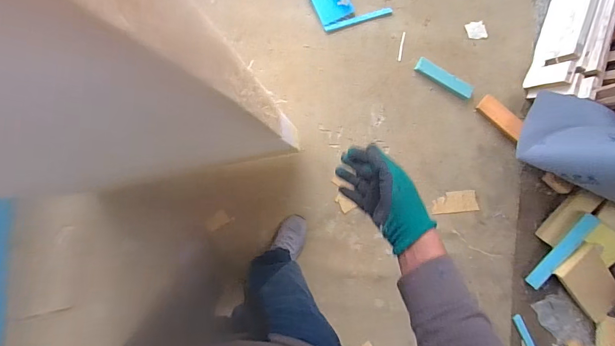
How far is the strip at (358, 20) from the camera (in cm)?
141.4
